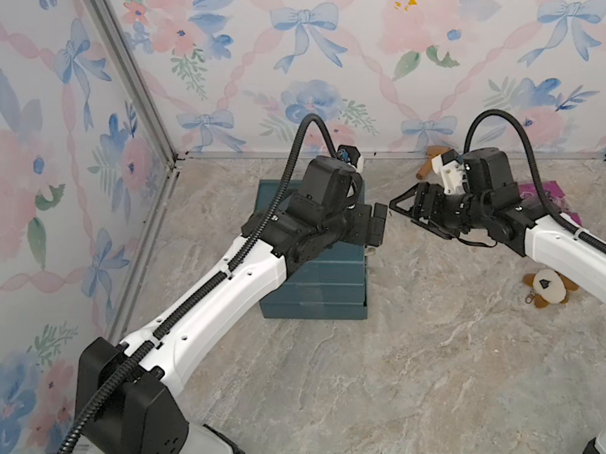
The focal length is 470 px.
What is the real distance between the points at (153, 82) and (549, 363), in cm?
105.3
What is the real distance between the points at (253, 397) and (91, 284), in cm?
39.9
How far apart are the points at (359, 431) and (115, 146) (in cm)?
78.2
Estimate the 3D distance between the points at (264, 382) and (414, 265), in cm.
39.1
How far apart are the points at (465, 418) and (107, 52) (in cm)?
102.3
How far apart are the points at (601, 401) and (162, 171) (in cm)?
115.9
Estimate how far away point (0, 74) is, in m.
0.683
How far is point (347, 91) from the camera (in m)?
1.123
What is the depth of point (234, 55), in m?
1.047
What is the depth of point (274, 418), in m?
0.830
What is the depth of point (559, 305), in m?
0.959
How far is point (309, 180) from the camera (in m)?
0.599
